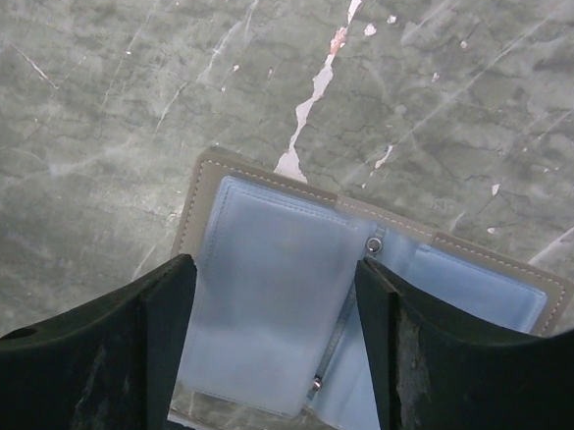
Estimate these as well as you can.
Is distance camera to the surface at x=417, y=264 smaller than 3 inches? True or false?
False.
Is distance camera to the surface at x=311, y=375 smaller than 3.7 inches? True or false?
False.
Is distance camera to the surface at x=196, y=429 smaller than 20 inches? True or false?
True.
